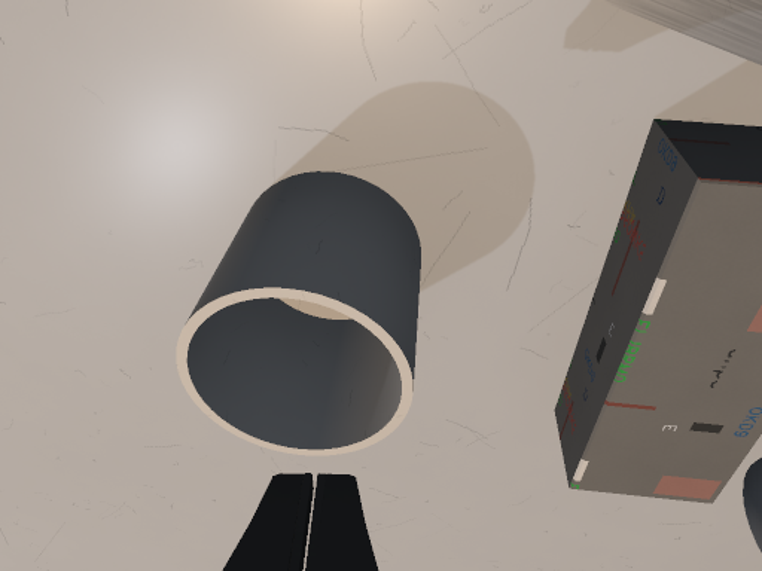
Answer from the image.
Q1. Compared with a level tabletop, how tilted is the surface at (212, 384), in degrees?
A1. 90

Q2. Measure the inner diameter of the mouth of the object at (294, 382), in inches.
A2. 2.3

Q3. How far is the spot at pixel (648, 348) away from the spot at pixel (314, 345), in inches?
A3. 4.3

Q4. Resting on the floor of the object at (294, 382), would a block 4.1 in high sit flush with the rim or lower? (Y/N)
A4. N

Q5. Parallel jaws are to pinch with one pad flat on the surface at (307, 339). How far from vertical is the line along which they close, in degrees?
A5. 90

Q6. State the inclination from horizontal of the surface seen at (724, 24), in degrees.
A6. 0

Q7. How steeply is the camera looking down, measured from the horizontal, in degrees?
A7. 52

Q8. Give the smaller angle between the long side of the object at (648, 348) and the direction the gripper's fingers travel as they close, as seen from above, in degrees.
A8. 88

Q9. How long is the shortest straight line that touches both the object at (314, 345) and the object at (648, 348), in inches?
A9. 2.4

